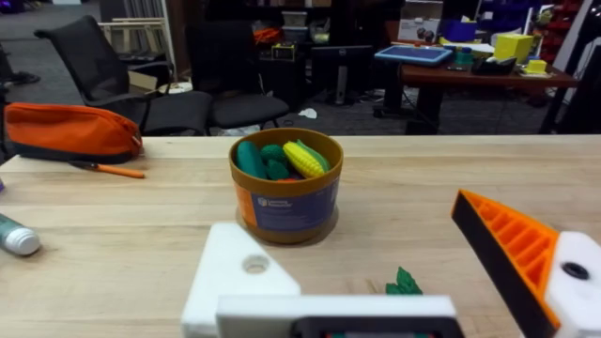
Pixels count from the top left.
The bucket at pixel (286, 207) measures 118 mm across.
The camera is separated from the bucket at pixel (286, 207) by 377 mm.
